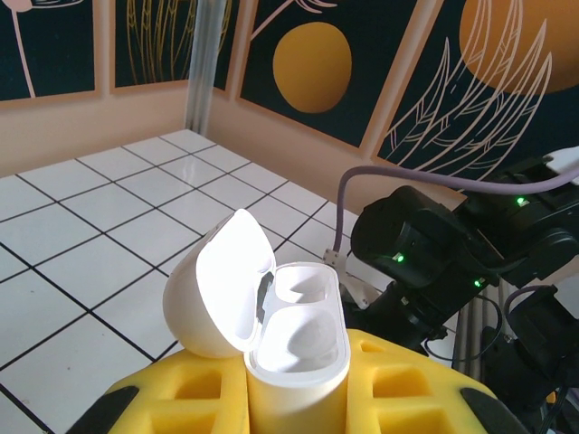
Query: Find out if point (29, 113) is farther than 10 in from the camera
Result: yes
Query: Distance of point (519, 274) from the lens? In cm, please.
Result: Roughly 27.2 cm from the viewpoint.
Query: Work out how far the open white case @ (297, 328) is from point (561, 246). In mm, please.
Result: That's roughly 262 mm.
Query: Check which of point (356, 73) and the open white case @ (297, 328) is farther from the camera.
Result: Point (356, 73) is the farther one.
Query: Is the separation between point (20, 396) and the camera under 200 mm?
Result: no
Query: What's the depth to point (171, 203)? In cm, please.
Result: Roughly 60.8 cm from the viewpoint.
